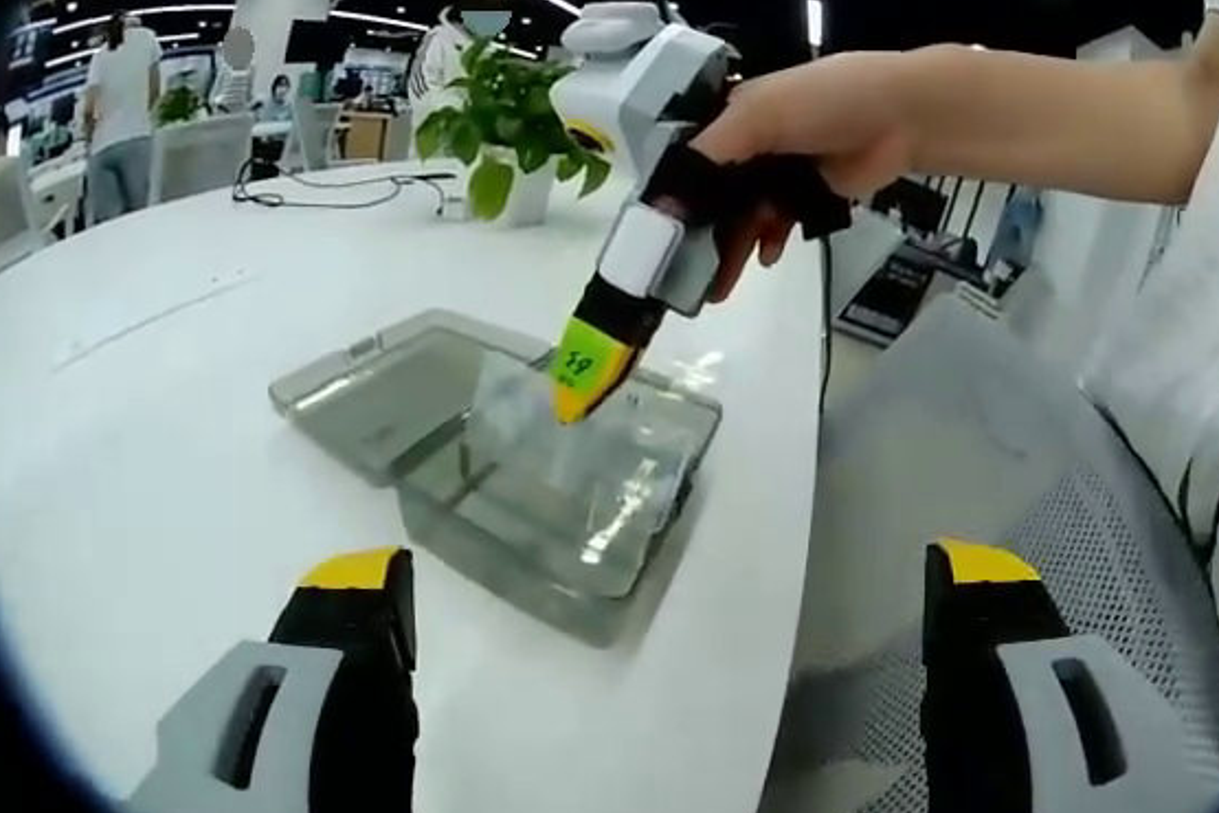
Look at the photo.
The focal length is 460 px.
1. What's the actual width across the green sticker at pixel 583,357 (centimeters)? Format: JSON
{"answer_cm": 2.2}
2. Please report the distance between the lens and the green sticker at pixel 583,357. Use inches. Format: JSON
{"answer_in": 7.2}
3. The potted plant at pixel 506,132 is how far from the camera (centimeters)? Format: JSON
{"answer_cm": 59.8}
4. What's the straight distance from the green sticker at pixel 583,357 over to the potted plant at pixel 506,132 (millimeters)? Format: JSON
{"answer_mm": 560}
